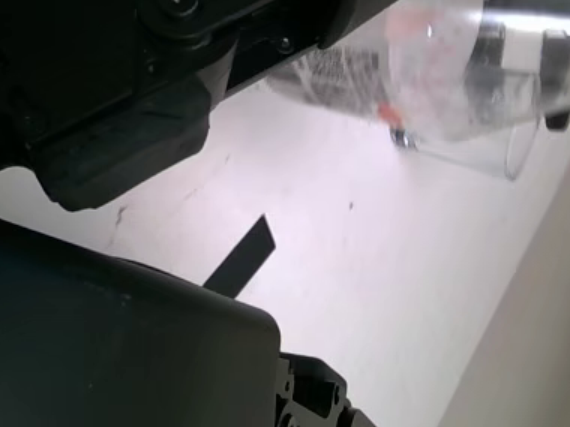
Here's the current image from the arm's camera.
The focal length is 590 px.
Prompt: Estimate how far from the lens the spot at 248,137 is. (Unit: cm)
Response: around 28.5 centimetres

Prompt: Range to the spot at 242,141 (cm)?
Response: around 28.2 centimetres

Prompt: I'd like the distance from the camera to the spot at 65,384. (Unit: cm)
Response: around 6.3 centimetres

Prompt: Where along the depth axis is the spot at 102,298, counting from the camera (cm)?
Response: around 6.7 centimetres

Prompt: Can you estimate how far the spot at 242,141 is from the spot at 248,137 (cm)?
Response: around 0.5 centimetres

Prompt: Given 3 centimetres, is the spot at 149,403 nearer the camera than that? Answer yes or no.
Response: no

